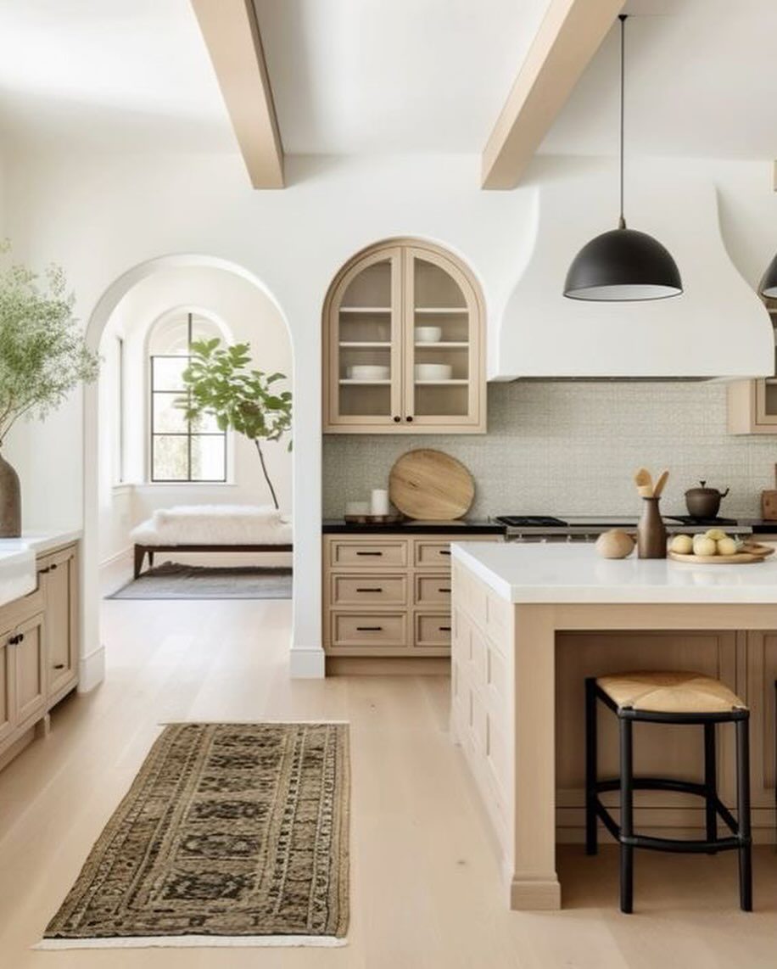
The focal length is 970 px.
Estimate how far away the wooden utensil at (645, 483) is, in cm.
331.8
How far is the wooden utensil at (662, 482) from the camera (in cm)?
327.3
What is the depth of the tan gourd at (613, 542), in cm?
331.2
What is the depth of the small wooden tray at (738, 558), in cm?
311.9
